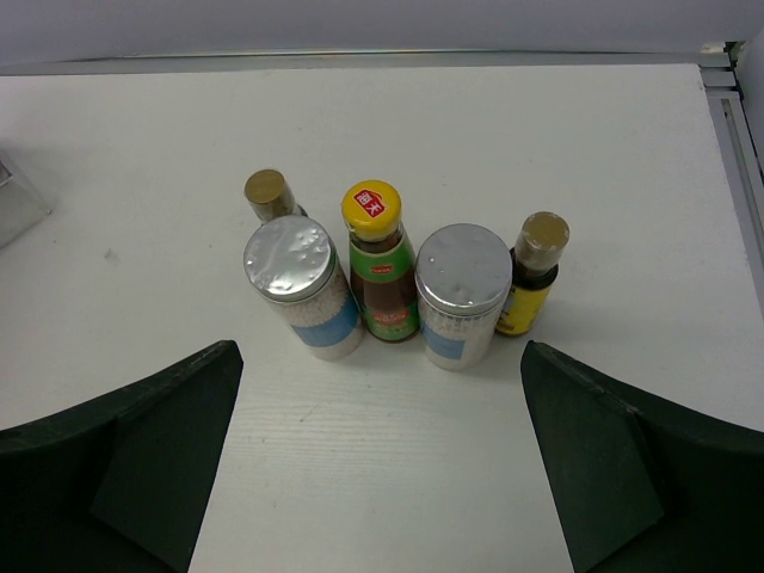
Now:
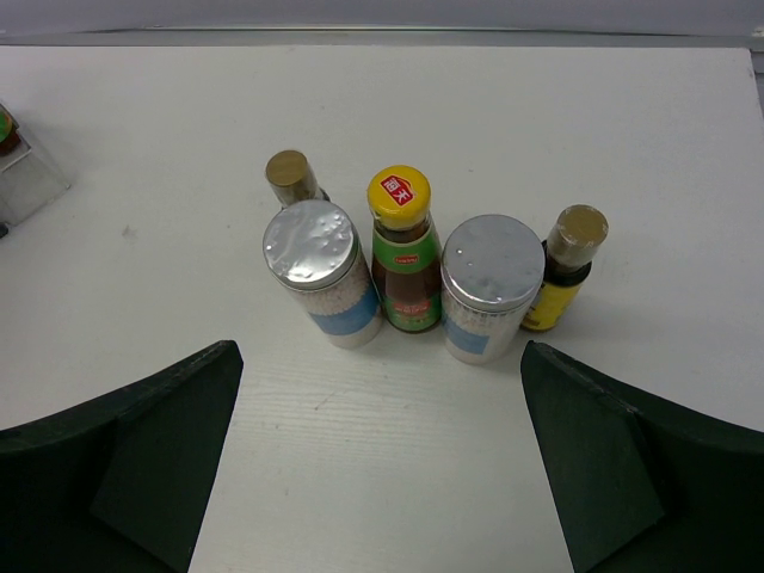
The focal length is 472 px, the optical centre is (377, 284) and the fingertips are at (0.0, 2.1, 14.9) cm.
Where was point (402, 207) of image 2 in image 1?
[375, 219]
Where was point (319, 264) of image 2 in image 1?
[298, 276]
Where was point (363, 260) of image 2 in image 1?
[341, 272]
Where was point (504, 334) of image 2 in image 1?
[479, 338]
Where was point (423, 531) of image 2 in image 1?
[412, 537]
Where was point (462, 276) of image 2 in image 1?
[435, 283]
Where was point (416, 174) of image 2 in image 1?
[386, 188]
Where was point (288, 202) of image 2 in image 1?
[267, 219]
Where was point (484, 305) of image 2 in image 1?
[457, 309]
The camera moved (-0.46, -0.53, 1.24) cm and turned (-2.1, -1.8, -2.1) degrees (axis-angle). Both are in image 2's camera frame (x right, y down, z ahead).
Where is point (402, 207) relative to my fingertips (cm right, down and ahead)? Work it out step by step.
In image 1: (375, 219)
Lens distortion: small
With the camera's turn undone = (375, 219) rotated by (2.1, 1.8, 2.1) degrees = (393, 201)
Disparity in x = 393 − 402 = -9 px, too small to triangulate
Depth ≈ 23.7 cm
Right of the camera = (x − centre x) × depth ÷ focal length = (402 − 377) × 23.7 ÷ 472 = 1.3 cm
Down from the camera = (y − centre y) × depth ÷ focal length = (207 − 284) × 23.7 ÷ 472 = -3.9 cm
From the fingertips = (right, down, depth) − fingertips = (1.3, -3.9, 23.7) − (0.0, 2.1, 14.9) = (1.3, -6.0, 8.8) cm
Between the fingers? no
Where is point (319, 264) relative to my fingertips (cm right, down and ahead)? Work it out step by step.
In image 1: (298, 276)
Lens distortion: small
With the camera's turn undone = (298, 276) rotated by (2.1, 1.8, 2.1) degrees = (314, 256)
Disparity in y = 256 − 264 = -8 px, too small to triangulate
Depth ≈ 27.6 cm
Right of the camera = (x − centre x) × depth ÷ focal length = (319 − 377) × 27.6 ÷ 472 = -3.4 cm
Down from the camera = (y − centre y) × depth ÷ focal length = (264 − 284) × 27.6 ÷ 472 = -1.2 cm
From the fingertips = (right, down, depth) − fingertips = (-3.4, -1.2, 27.6) − (0.0, 2.1, 14.9) = (-3.4, -3.3, 12.7) cm
Between the fingers? no
